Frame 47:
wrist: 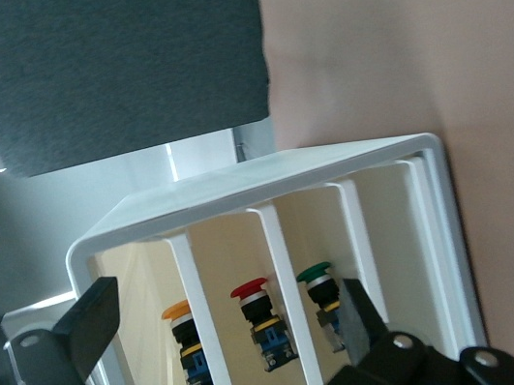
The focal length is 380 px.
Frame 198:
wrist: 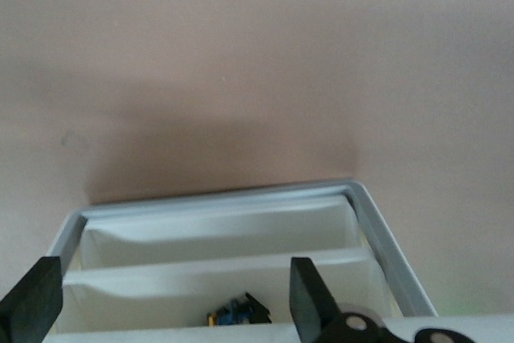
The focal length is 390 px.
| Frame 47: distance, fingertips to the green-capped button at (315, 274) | 9 in. |
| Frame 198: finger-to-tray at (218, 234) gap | 9 in. |
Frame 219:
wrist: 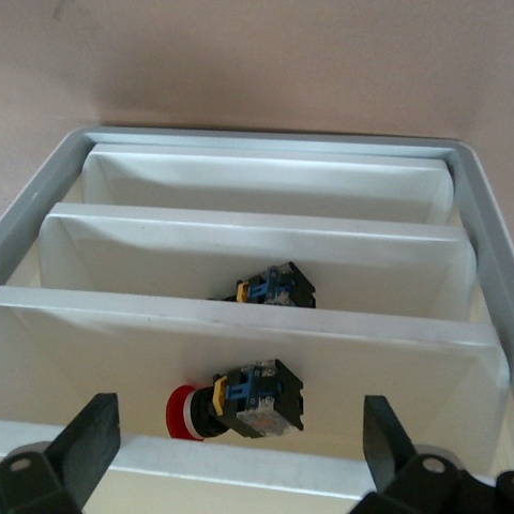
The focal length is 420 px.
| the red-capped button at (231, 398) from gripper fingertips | 3 in. |
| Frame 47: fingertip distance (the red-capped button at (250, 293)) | 8 in. |
